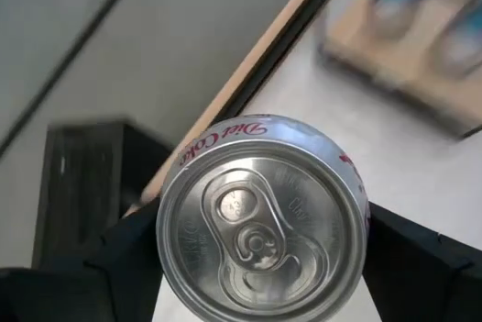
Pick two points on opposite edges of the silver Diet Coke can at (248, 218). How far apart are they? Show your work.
Real span ≈ 6.1 cm
Opposite edges: (157, 218), (369, 218)
Span in the image = 369 − 157 = 212 px
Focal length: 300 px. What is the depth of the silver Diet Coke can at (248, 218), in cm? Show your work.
Depth = focal length × real span ÷ span in the image = 300 × 6.1 ÷ 212 = 8.6 cm
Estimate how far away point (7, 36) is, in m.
1.658
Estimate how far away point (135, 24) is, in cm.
148.7
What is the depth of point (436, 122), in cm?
33.8
